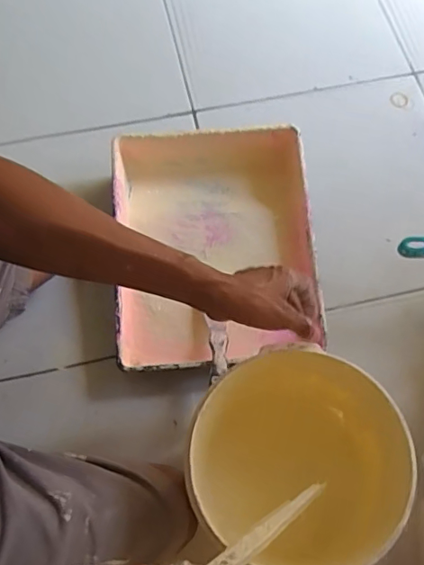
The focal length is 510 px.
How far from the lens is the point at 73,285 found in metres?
0.719

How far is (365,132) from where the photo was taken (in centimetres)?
89.7

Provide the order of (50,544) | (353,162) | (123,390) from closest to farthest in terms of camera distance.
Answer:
(50,544)
(123,390)
(353,162)

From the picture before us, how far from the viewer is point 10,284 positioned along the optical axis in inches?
24.39

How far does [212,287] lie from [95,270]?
0.097 metres

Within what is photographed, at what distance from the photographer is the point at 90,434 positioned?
686 mm

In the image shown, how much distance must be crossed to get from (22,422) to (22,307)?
0.164 metres

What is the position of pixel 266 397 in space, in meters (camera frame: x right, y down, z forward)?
(0.066, 0.141, 0.617)

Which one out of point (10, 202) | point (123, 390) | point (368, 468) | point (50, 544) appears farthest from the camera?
point (123, 390)

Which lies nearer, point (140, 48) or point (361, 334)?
point (361, 334)

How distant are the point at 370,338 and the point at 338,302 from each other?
6.9 centimetres

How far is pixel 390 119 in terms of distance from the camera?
89.8 cm

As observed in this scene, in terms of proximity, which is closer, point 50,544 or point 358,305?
point 50,544

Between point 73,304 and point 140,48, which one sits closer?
point 73,304

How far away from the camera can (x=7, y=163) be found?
38.7 cm

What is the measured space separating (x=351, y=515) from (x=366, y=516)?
0.017m

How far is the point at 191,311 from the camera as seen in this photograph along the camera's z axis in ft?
2.321

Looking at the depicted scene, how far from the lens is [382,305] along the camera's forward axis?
0.746 metres

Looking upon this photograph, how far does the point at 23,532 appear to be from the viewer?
455mm

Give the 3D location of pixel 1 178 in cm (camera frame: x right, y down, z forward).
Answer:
(-15.2, -7.4, 38.3)

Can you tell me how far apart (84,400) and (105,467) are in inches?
7.06

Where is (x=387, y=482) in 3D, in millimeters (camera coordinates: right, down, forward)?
(197, 225, 554)

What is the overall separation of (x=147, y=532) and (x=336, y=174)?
2.102 ft
